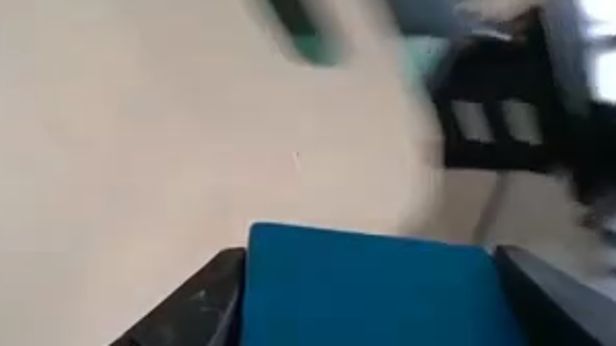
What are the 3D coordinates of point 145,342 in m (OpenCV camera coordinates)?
(-0.017, 0.018, 0.071)

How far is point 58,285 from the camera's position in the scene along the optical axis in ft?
0.64

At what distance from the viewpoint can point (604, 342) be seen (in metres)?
0.07

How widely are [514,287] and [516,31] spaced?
436 mm

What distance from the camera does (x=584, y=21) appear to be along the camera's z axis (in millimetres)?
498

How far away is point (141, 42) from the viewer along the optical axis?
21.4 centimetres

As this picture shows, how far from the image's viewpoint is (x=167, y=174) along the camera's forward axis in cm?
22.8

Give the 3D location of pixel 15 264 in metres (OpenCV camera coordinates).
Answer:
(-0.081, 0.025, 0.185)

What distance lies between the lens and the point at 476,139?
1.883 feet

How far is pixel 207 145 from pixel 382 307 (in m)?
0.16

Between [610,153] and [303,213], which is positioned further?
[610,153]

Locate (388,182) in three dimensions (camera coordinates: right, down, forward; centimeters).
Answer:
(4.1, 0.5, 34.8)

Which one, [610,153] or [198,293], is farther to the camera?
[610,153]

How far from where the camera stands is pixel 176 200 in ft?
0.76

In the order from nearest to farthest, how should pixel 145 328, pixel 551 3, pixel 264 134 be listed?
pixel 145 328 < pixel 264 134 < pixel 551 3

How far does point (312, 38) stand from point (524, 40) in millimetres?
260

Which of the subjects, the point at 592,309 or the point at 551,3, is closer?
the point at 592,309

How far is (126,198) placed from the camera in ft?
0.70

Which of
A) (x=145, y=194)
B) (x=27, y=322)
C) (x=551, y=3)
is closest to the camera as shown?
(x=27, y=322)

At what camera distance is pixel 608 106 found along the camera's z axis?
55.1cm

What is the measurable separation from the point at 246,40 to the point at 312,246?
17.0 cm

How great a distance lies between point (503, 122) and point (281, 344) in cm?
49.9
